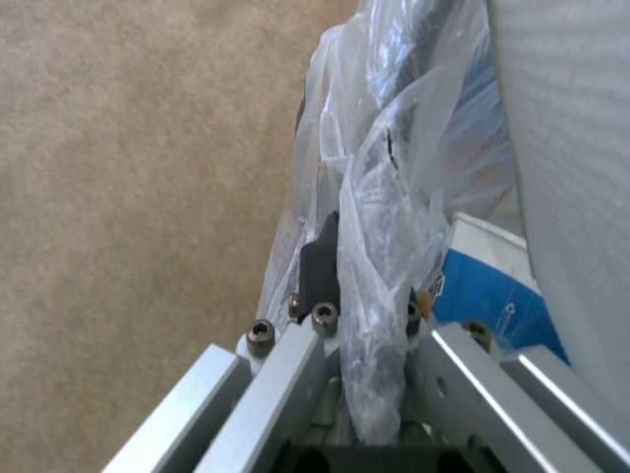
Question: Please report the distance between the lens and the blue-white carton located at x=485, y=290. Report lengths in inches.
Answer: 8.7 inches

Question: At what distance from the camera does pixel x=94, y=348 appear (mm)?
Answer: 366 millimetres

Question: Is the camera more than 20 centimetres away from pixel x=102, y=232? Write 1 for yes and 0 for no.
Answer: 1

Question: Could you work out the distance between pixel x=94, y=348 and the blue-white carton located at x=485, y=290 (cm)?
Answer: 40.3 centimetres

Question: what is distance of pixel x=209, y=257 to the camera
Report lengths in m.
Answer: 0.442 metres

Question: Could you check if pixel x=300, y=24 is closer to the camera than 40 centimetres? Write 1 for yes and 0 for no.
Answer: 0

